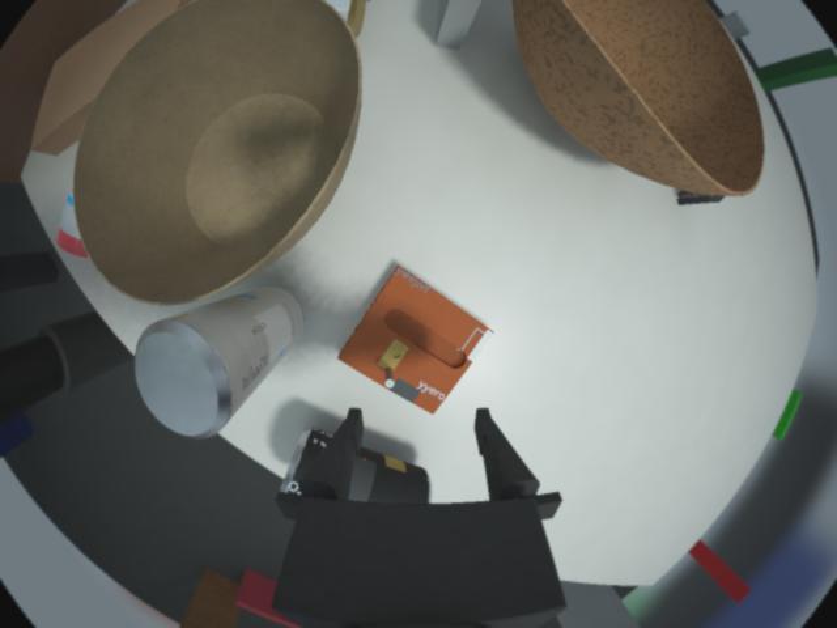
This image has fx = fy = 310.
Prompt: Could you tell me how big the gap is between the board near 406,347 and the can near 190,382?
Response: 3.3 cm

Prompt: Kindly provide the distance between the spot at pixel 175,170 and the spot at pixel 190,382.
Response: 19.6 cm

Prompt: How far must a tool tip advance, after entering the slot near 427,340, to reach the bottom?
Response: 0.6 cm

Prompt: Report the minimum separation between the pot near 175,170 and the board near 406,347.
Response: 6.5 cm

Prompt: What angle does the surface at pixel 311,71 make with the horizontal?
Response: 74°

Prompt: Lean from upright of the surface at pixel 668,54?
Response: 26°

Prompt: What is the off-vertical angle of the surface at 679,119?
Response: 30°

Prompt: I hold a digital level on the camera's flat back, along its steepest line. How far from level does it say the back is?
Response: 13°

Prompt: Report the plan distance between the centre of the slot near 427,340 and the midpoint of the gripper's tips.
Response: 3.0 cm

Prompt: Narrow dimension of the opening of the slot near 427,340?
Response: 1.6 cm

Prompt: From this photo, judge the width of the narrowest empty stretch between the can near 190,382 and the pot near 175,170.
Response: 0.3 cm

